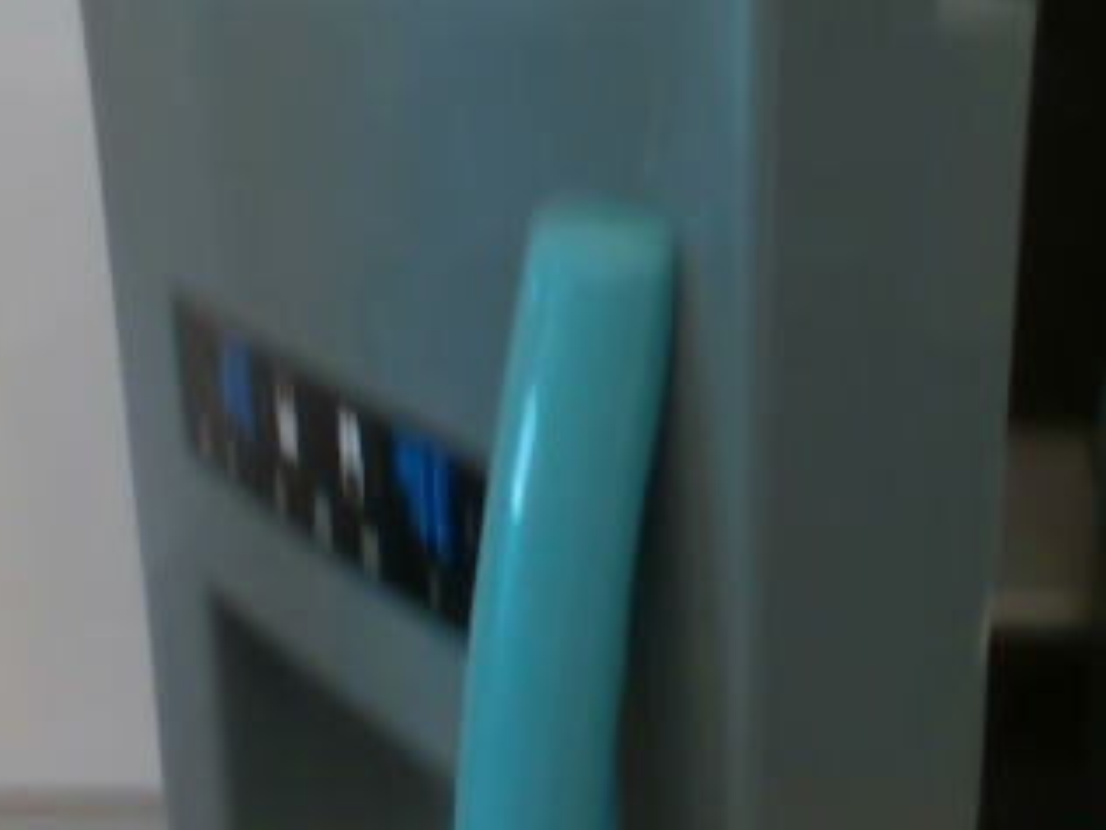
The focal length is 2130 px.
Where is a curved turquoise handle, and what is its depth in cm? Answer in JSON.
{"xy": [582, 386], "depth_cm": 25.8}
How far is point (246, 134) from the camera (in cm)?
33.3
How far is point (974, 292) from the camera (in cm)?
27.9
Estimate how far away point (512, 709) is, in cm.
26.8
